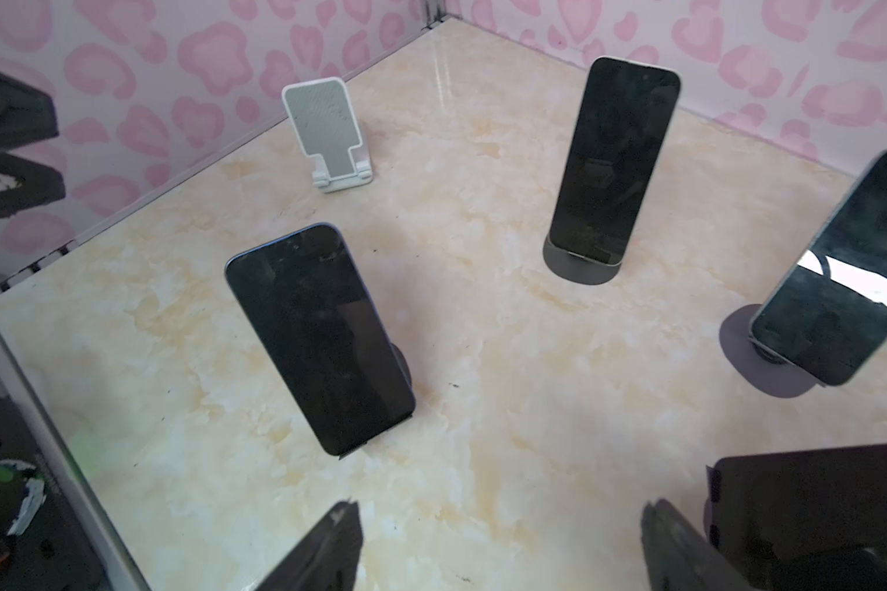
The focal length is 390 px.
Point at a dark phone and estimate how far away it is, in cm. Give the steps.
Location: (297, 285)
Edges: (275, 240), (373, 436)
Apparent size = √((373 − 275)² + (436 − 240)²) = 219 px
Physical size ≈ 14.4 cm
Depth = focal length × physical size ÷ apparent size = 390 × 14.4 ÷ 219 = 25.6 cm
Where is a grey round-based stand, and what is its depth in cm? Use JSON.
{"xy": [771, 375], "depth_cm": 33.9}
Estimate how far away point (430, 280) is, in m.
0.398
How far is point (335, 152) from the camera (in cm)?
44.7
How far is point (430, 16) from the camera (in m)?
0.725
